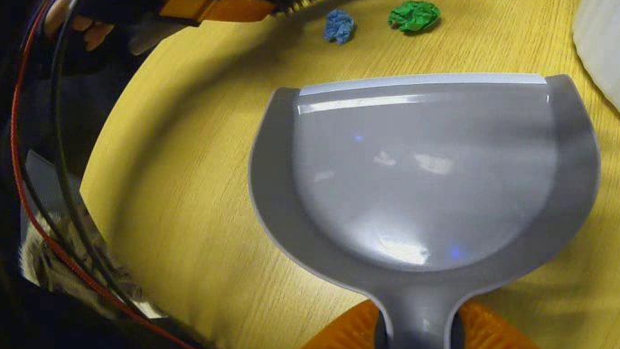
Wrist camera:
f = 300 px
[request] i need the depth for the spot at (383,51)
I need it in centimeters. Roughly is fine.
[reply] 21 centimeters
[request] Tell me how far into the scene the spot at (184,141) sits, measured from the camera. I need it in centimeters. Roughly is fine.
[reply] 30 centimeters
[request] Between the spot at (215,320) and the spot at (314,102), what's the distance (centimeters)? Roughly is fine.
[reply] 22 centimeters
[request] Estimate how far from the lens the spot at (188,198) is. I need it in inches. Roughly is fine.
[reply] 11 inches
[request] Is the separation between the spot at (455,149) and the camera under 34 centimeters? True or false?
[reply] true
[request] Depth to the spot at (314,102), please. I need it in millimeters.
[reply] 206 millimeters
